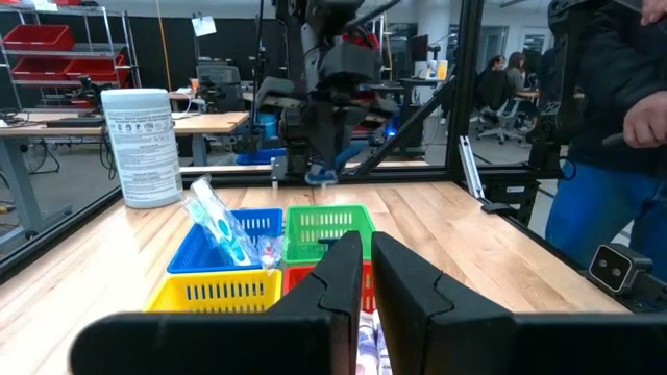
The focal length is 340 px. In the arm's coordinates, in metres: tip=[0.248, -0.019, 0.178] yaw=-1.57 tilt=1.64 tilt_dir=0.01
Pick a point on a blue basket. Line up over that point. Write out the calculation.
Blue basket: at (198, 258)
Going straight down, the gripper lands: below the image
Offset right in the image ≈ -0.169 m
Offset up in the image ≈ 0.250 m
Image right, in the arm's axes = (cos(yaw), sin(yaw)) = (cos(-1.57), sin(-1.57)) = (0.001, -1.000)
Image up, in the arm's axes = (-sin(yaw), cos(yaw)) = (1.000, 0.001)
Move = offset right × image right + offset up × image up = -0.169 × (0.001, -1.000) + 0.250 × (1.000, 0.001) = (0.250, 0.169) m
Goal = tip + move = (0.248, -0.019) + (0.250, 0.169) = (0.498, 0.150) m
Length of the move = √(0.250² + 0.169²) = 0.302 m
Lined up to begin with (within 0.02 m)? 0.302 ≥ 0.02, so no
